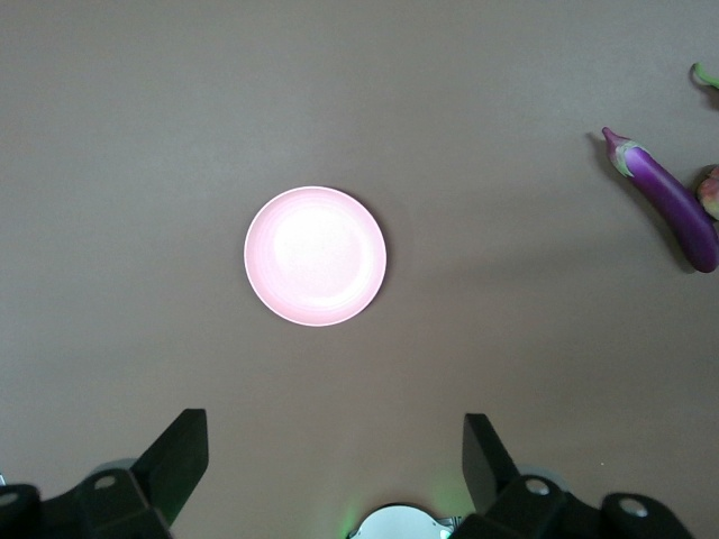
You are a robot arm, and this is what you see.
object width the pink plate:
19.8 centimeters
measured depth of the purple eggplant near column 675, row 202:
56.4 centimeters
